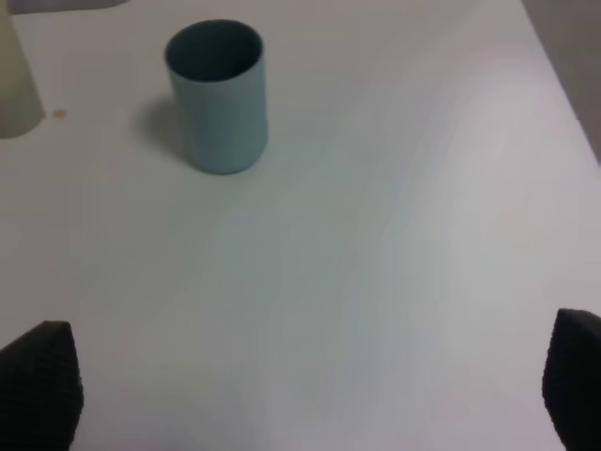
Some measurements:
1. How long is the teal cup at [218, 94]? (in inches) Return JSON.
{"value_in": 4.4}
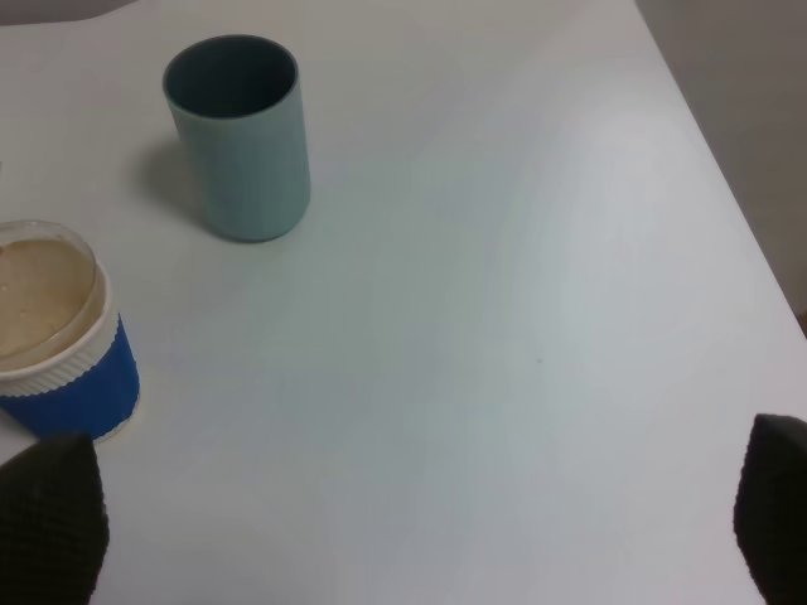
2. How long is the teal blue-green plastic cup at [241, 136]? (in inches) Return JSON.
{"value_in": 4.4}
